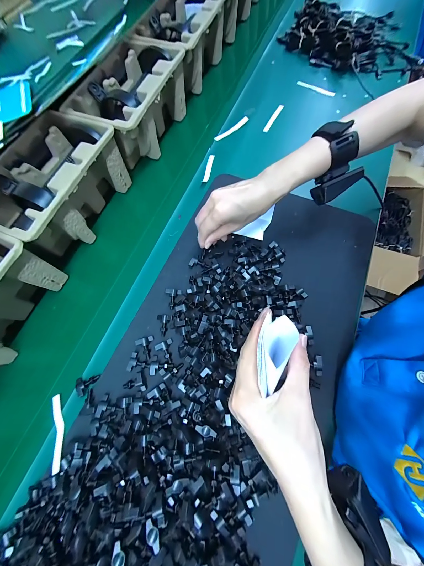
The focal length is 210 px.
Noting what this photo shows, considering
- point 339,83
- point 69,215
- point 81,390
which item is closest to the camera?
point 81,390

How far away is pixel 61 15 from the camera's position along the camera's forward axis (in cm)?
67.9

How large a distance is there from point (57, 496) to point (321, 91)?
2.777ft

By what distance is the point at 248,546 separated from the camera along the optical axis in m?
0.231

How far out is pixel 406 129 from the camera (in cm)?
25.8

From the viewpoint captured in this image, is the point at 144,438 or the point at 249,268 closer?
the point at 144,438

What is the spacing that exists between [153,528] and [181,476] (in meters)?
0.051

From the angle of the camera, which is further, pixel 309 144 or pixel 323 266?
pixel 323 266

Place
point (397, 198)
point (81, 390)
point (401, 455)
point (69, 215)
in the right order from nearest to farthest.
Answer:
point (401, 455) < point (81, 390) < point (69, 215) < point (397, 198)

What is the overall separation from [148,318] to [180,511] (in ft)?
0.737

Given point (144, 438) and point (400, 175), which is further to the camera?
point (400, 175)

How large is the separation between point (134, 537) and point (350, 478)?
22.5cm

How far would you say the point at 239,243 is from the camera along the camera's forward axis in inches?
13.70

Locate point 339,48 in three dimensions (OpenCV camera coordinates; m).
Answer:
(0.293, -0.541, 0.481)

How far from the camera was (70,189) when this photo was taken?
0.993 ft

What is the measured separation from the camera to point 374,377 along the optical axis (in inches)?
8.75

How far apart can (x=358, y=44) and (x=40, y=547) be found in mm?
977

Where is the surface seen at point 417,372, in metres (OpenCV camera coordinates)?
(0.187, 0.081, 0.189)

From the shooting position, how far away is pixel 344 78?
1.579 ft

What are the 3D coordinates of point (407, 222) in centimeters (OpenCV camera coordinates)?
(88.9, -27.3, 94.5)

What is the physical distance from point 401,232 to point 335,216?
0.849 metres

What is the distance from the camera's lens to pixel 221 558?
0.706 ft

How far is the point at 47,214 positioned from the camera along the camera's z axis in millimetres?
290
